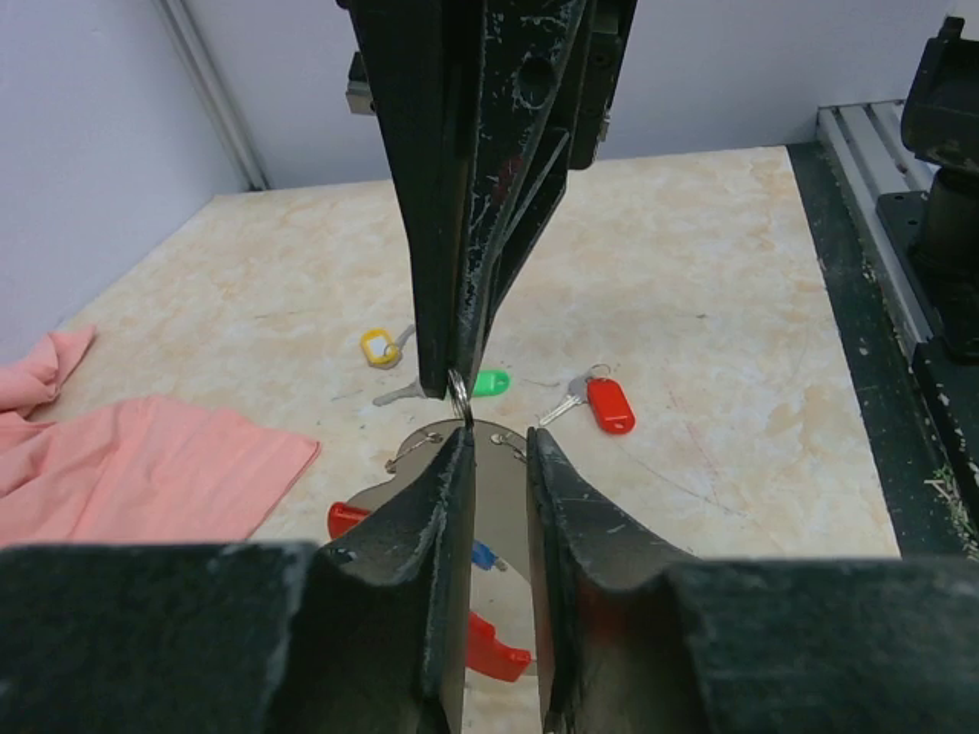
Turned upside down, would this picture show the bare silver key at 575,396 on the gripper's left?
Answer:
yes
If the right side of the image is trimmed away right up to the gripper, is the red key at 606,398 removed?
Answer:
yes
